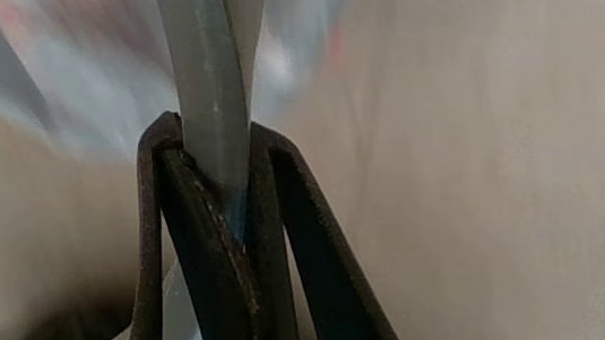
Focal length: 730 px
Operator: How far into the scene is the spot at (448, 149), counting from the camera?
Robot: 58.9 cm.
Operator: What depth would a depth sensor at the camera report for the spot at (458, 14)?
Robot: It's 53.2 cm away.
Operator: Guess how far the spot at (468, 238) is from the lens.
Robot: 62.4 cm, roughly.
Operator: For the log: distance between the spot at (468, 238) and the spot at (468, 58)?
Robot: About 15.8 cm apart.
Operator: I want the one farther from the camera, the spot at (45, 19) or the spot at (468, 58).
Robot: That would be the spot at (468, 58).
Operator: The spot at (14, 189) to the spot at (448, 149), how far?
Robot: I'd say 46.5 cm.
